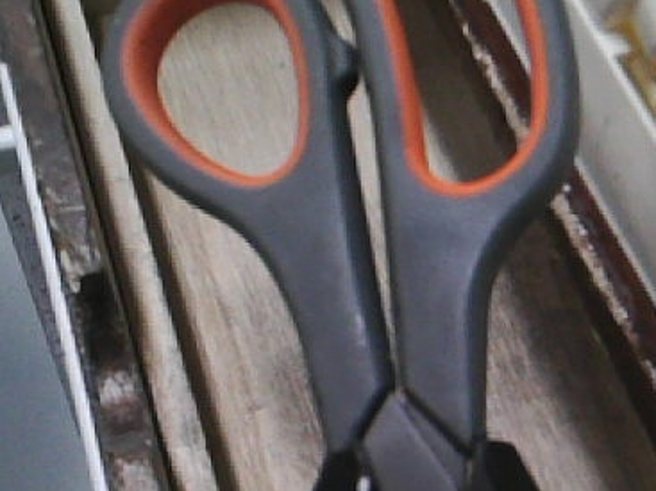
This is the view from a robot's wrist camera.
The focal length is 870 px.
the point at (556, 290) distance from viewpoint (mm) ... 271
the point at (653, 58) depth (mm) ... 172
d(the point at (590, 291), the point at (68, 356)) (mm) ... 116
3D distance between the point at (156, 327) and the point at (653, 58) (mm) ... 128
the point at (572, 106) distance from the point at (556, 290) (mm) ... 154
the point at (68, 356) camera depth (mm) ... 199
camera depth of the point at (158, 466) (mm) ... 180
